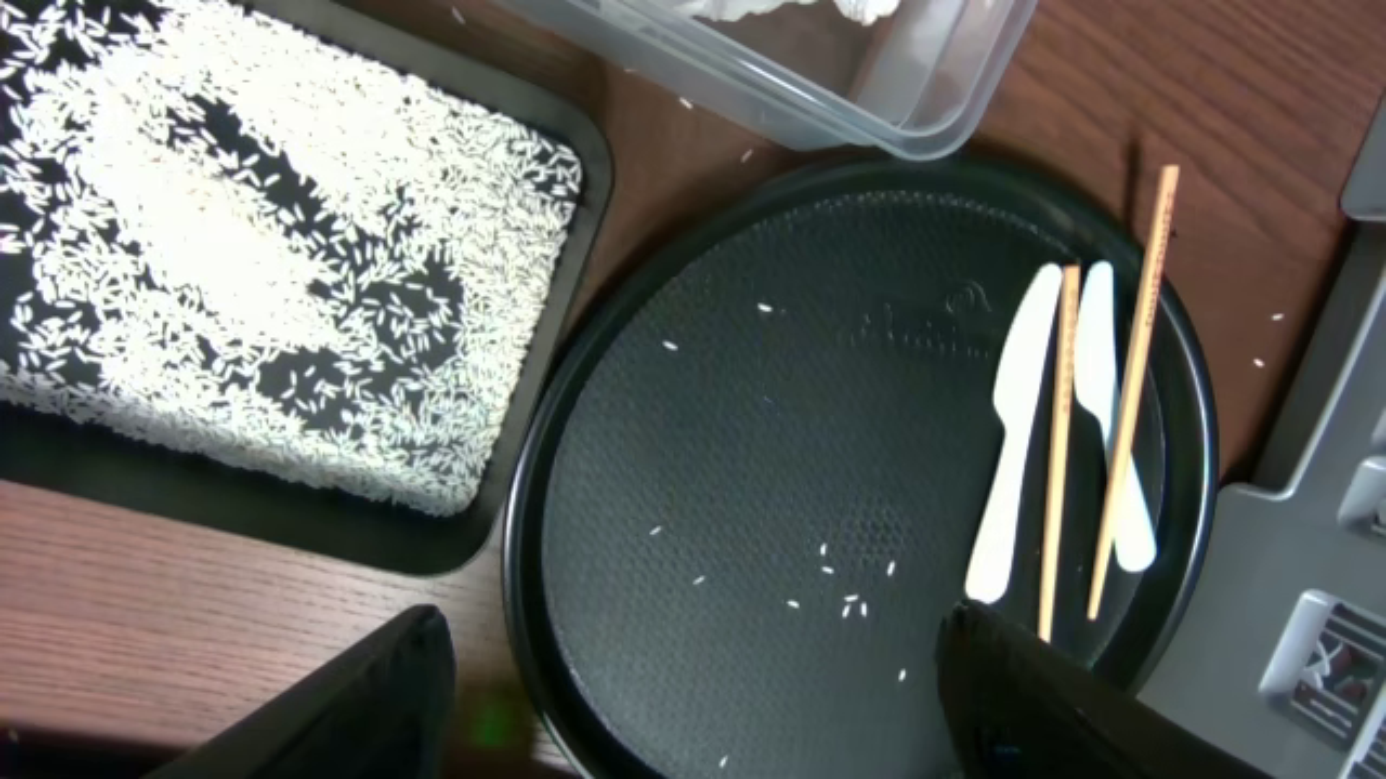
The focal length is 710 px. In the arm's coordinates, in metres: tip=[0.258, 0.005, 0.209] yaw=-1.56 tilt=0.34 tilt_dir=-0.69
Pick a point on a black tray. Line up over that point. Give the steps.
Black tray: pixel (70, 457)
Where the gripper would land: (586, 373)
Error right in the picture ≈ -0.190 m
Error up in the picture ≈ -0.025 m
Picture right, in the arm's axes = (cos(yaw), sin(yaw)) = (cos(-1.56), sin(-1.56)) = (0.011, -1.000)
Picture up, in the arm's axes = (-sin(yaw), cos(yaw)) = (1.000, 0.011)
Move = error right * picture right + error up * picture up = -0.190 * (0.011, -1.000) + (-0.025) * (1.000, 0.011) = (-0.027, 0.190) m
Goal = tip + move = (0.258, 0.005) + (-0.027, 0.190) = (0.231, 0.195) m
Distance to move = sqrt((-0.027)^2 + 0.190^2) = 0.192 m
Lined up already (within 0.02 m)? 0.192 >= 0.02, so no
